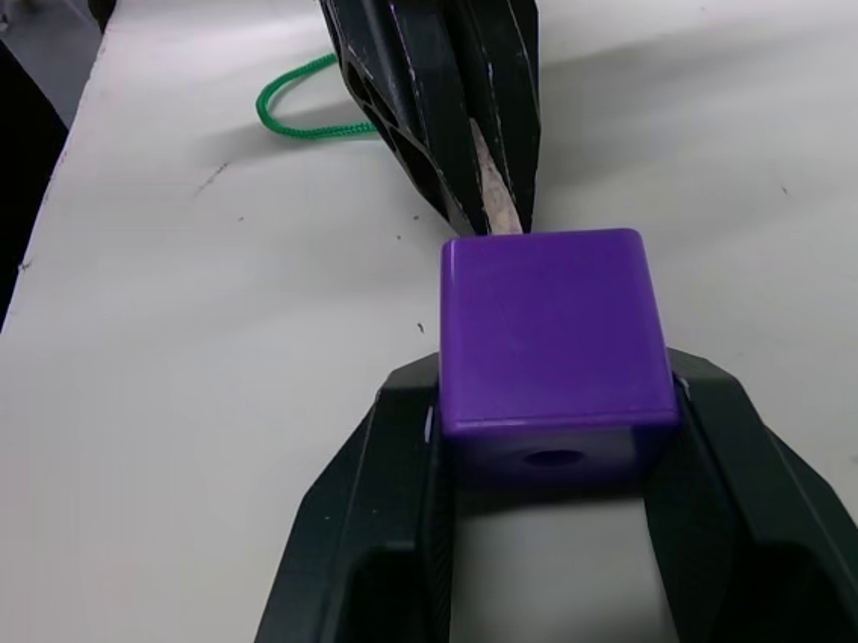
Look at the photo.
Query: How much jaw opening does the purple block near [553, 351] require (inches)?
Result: Approximately 1.1 in.
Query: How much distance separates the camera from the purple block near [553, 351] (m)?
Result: Looks like 0.073 m.
